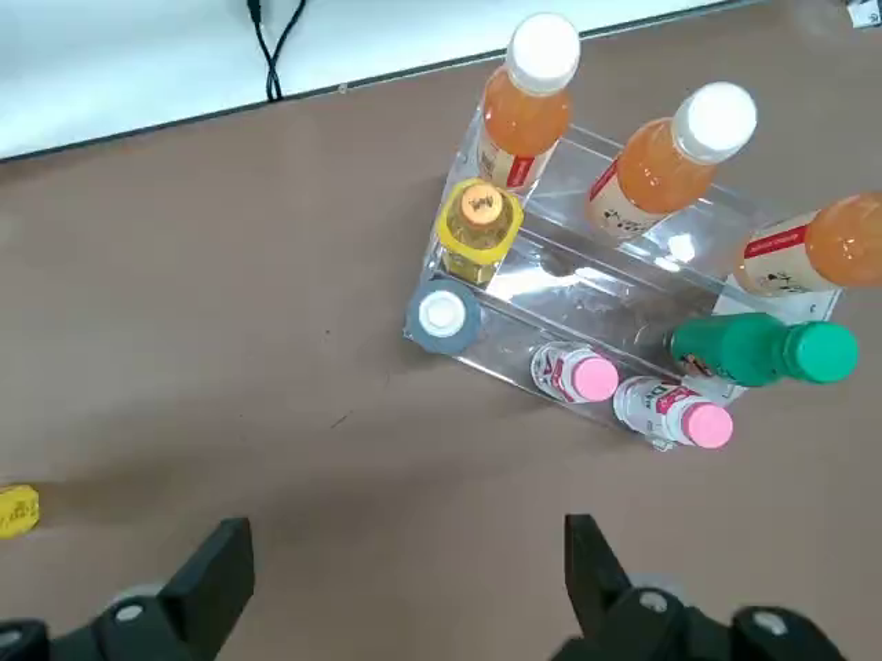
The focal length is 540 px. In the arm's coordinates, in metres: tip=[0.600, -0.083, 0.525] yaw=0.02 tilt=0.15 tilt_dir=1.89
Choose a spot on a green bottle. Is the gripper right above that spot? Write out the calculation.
Green bottle: pixel (751, 350)
Spot straight below the gripper: (457, 389)
Offset right in the image ~ 0.247 m
Offset up in the image ~ 0.046 m
Image right, in the arm's axes = (cos(yaw), sin(yaw)) = (cos(0.02), sin(0.02)) = (1.000, 0.020)
Image up, in the arm's axes = (-sin(yaw), cos(yaw)) = (-0.020, 1.000)
Move = offset right * image right + offset up * image up = 0.247 * (1.000, 0.020) + 0.046 * (-0.020, 1.000) = (0.246, 0.051) m
Target = tip + move = (0.600, -0.083) + (0.246, 0.051) = (0.846, -0.032) m
Distance to move = sqrt(0.246**2 + 0.051**2) = 0.251 m
Lined up (within 0.02 m)? 0.251 >= 0.02, so no
